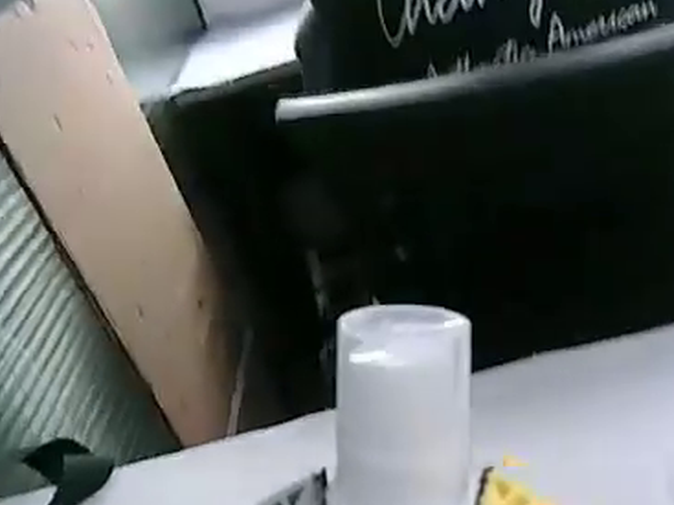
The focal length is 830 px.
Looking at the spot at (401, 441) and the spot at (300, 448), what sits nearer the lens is the spot at (401, 441).
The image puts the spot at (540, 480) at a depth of 0.436 metres.
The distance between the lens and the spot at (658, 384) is 0.468 metres.
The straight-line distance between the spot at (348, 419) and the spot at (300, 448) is 0.397 metres.
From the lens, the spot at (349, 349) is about 0.113 metres away.
